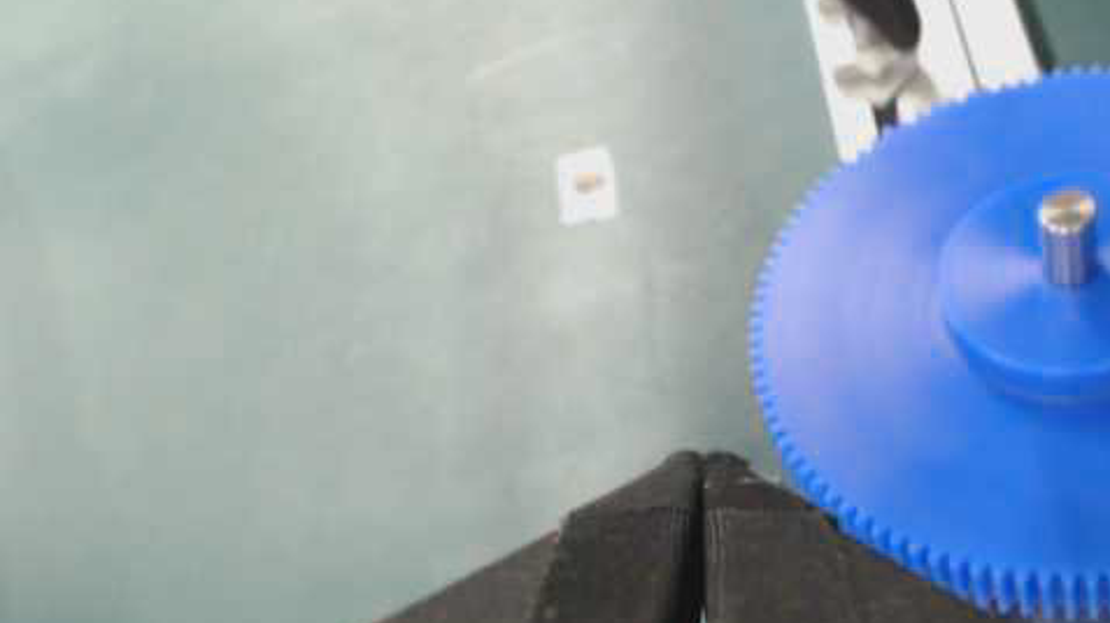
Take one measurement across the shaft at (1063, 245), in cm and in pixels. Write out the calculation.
Physical span ≈ 2.1 cm
Edges: (1058, 282), (1071, 188)
Span in pixels = √((1071 - 1058)² + (282 - 188)²) = 95 px
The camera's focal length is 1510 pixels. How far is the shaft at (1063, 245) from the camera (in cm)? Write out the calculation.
Depth = focal length · physical span / span in pixels = 1510 · 2.1 / 95 = 33.4 cm
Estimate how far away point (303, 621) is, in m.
0.41
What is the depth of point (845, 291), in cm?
35.3
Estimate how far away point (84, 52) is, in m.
0.59
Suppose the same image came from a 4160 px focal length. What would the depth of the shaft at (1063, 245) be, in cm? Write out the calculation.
Depth = focal length · physical span / span in pixels = 4160 · 2.1 / 95 = 92.0 cm
